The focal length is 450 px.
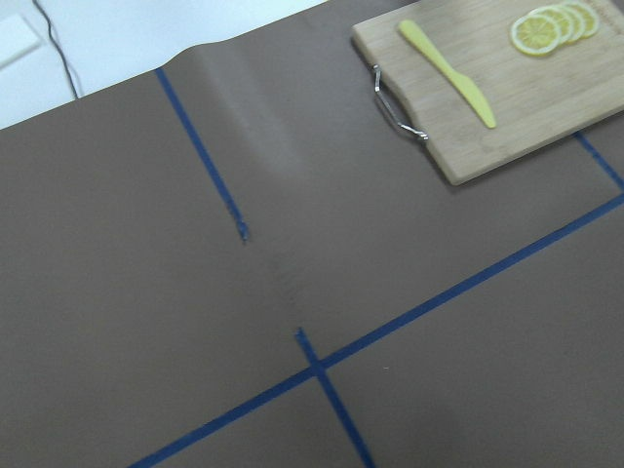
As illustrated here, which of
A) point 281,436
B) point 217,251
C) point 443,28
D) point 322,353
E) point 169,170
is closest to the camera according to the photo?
point 281,436

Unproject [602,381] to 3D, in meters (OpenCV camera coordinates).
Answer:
(0.279, 0.140, 0.434)

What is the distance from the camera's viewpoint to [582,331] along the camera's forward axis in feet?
1.481

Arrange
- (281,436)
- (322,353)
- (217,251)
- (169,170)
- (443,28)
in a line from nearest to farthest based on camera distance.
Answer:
(281,436) < (322,353) < (217,251) < (169,170) < (443,28)

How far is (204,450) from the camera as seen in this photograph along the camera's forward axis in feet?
1.340

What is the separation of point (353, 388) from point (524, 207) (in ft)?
0.891

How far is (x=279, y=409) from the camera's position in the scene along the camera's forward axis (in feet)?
1.384

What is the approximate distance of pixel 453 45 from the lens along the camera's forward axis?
555 mm

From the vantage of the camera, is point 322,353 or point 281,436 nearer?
point 281,436

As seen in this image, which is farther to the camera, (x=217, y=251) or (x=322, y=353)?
(x=217, y=251)

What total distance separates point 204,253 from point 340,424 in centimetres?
21.6

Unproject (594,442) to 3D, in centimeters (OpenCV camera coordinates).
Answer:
(26.0, 19.0, 41.5)

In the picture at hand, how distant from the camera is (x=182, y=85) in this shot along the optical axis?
0.549 m

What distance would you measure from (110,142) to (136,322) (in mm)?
213

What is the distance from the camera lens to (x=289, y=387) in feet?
1.408

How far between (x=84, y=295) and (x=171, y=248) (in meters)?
0.097

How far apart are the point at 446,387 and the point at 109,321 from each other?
0.334 m

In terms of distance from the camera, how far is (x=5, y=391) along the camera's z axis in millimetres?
424

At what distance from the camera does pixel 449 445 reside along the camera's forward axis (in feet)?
1.356

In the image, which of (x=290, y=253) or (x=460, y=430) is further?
(x=290, y=253)

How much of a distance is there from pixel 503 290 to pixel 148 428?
370 mm

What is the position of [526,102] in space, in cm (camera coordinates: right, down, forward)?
(25.0, -15.6, 52.8)

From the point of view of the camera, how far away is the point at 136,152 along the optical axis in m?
0.517
